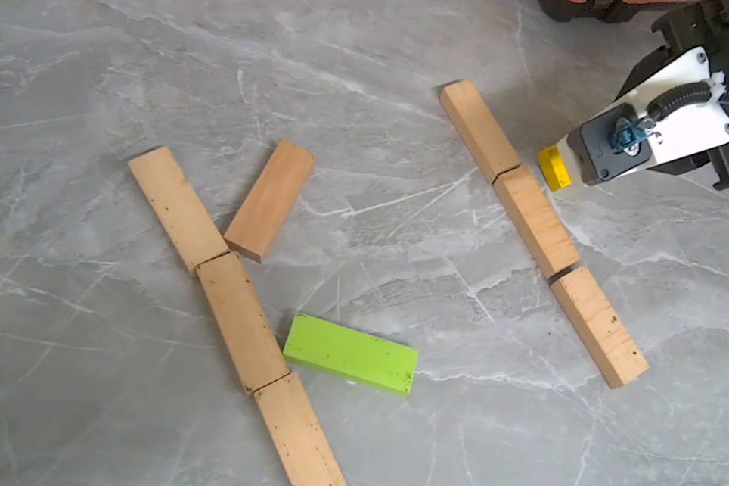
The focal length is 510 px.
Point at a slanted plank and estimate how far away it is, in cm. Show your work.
Location: (268, 200)
Edges: (239, 254), (301, 148)
Size in pixels = √((301 - 239)² + (254 - 148)²) = 123 px
True size ≈ 7.7 cm
Distance from the camera = focal length × true size / size in pixels = 510 × 7.7 / 123 = 31.9 cm
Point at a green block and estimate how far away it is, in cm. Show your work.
Location: (352, 356)
Edges: (288, 335), (414, 375)
Size in pixels = √((414 - 288)² + (375 - 335)²) = 132 px
True size ≈ 7.5 cm
Distance from the camera = focal length × true size / size in pixels = 510 × 7.5 / 132 = 29.0 cm
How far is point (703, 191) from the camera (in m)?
0.421
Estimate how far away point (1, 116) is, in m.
0.308
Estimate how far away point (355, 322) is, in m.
0.313
